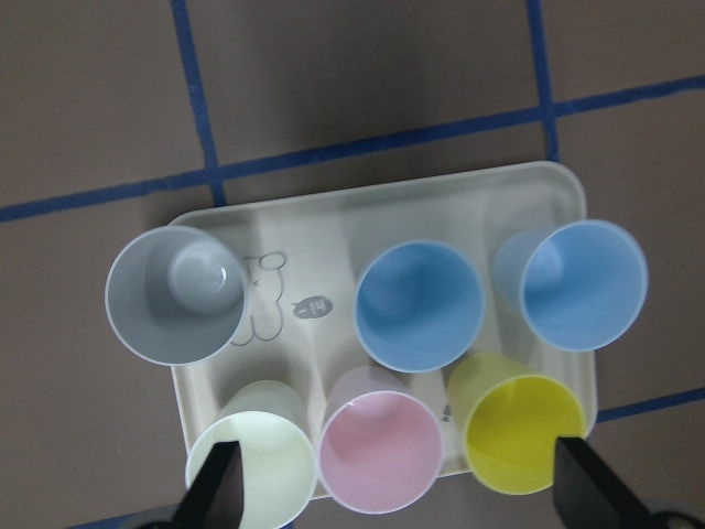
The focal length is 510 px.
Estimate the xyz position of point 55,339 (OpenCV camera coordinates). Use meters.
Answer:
(-0.220, 0.056, 0.371)

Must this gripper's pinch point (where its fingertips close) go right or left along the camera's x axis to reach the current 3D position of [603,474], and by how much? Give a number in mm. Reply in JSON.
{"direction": "right", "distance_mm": 47}

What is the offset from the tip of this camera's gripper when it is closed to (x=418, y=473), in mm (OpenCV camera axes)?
(27, 75, 163)

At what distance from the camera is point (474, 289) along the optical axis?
32.7 centimetres

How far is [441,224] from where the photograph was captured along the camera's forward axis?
1.240ft

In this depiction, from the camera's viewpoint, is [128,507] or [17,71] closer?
[17,71]

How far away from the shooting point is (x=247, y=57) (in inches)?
14.22

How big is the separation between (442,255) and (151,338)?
19.8cm

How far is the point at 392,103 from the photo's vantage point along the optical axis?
370 millimetres

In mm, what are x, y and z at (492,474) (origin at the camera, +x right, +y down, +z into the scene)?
(86, 135, 325)

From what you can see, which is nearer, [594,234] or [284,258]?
[594,234]

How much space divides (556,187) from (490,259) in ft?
0.238

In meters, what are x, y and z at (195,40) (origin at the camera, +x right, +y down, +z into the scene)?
(-0.113, -0.156, 0.356)

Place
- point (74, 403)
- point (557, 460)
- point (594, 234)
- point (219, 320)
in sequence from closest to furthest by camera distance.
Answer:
1. point (557, 460)
2. point (594, 234)
3. point (219, 320)
4. point (74, 403)

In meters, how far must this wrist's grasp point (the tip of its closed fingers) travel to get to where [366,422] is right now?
0.213

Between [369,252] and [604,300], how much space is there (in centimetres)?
16.1

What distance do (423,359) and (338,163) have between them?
0.498 ft

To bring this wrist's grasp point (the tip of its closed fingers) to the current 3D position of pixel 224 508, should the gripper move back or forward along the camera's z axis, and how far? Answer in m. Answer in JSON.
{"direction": "back", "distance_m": 0.035}

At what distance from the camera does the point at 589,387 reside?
0.396 m

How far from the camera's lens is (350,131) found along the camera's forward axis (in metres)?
0.369

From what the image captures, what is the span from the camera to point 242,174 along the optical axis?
14.45 inches

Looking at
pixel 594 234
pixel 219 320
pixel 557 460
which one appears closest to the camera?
pixel 557 460

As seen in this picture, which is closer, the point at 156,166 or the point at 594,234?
the point at 594,234

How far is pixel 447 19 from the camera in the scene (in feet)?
1.205

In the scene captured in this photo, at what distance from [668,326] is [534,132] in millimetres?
191

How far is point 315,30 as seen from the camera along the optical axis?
1.189 feet

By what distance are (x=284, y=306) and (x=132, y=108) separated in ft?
0.577
